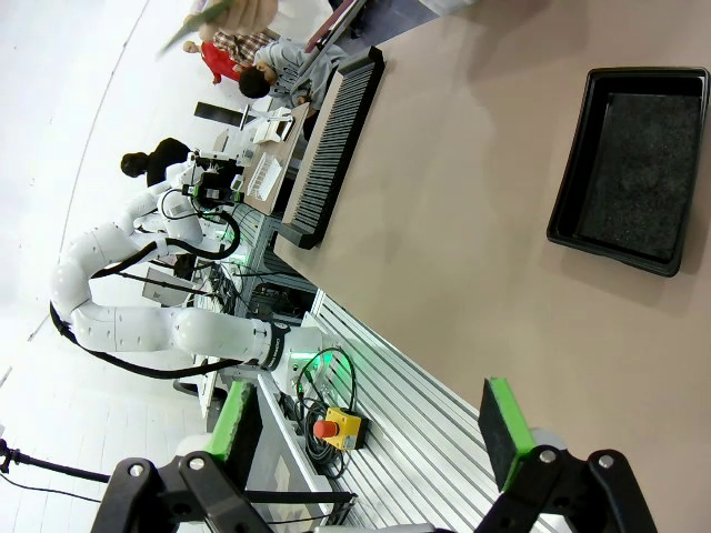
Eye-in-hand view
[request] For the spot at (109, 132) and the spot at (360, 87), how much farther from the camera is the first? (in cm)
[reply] About 328.8 cm
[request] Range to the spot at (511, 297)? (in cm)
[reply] About 40.1 cm
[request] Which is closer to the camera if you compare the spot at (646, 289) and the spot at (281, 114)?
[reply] The spot at (646, 289)
